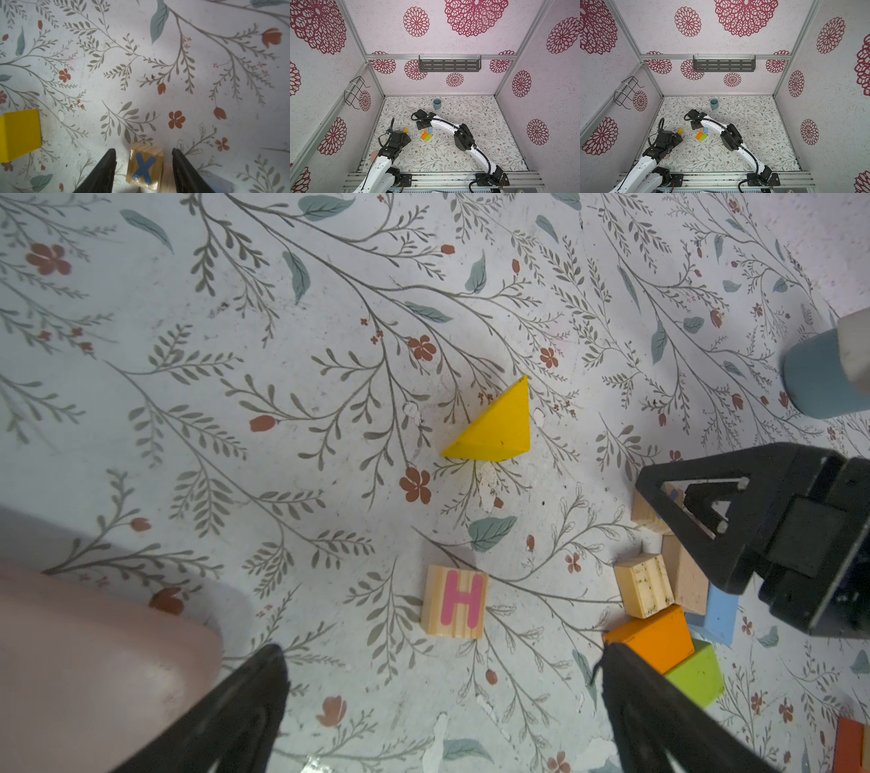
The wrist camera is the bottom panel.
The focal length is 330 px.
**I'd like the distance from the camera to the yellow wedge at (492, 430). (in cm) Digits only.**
16.9

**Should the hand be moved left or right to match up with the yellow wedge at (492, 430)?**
right

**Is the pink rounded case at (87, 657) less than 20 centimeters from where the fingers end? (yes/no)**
Yes.

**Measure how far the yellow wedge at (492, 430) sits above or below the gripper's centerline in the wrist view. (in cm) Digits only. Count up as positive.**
3.0

